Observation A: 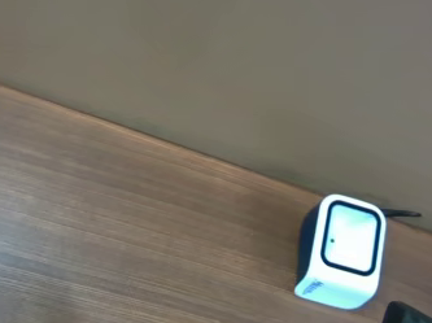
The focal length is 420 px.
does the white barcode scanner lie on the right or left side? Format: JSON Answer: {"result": "right"}
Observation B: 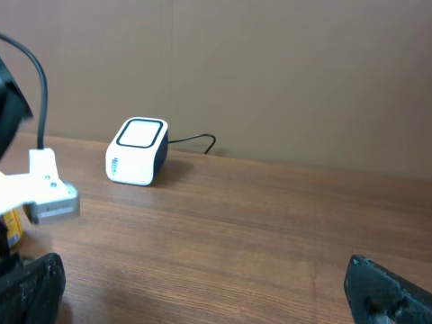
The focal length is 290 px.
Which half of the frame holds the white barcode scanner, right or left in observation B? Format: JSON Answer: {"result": "left"}
